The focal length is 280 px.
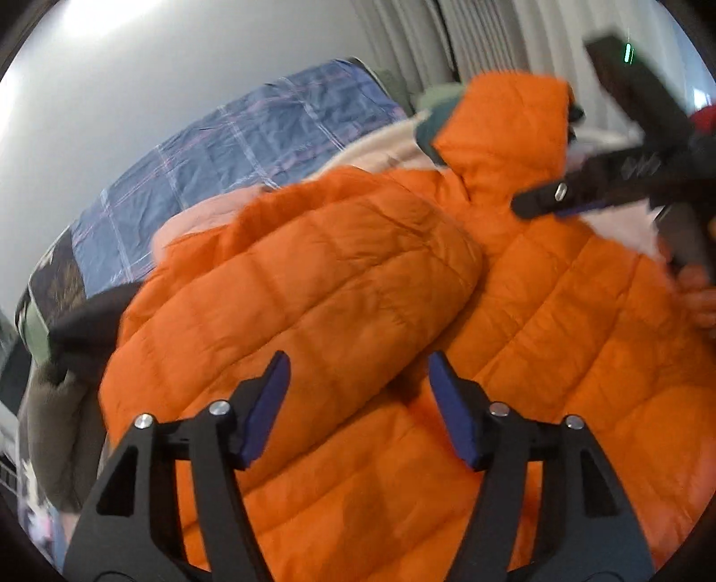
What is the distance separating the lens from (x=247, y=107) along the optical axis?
0.898 m

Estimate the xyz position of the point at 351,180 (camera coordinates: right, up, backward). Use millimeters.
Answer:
(-8, 109, -273)

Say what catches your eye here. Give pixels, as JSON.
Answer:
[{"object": "white wall", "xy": [134, 90]}]

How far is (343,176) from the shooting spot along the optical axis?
0.277 m

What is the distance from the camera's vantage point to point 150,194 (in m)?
0.795

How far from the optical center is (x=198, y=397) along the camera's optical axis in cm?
14.5

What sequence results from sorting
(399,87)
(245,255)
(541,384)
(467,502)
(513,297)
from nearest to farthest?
(467,502)
(541,384)
(513,297)
(245,255)
(399,87)

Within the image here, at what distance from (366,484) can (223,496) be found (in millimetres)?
99

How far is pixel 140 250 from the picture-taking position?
78.1 centimetres

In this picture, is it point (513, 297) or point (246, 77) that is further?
point (246, 77)

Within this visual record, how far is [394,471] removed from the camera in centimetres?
11.6

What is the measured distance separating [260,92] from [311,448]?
49.57 inches

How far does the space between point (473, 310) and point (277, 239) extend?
157mm

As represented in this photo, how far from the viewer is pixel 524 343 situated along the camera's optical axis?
148 mm

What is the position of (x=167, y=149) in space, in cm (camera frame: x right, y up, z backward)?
(-76.8, 54.1, -80.8)

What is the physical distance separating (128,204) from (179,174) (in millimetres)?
251

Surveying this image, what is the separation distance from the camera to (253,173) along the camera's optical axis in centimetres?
90.8
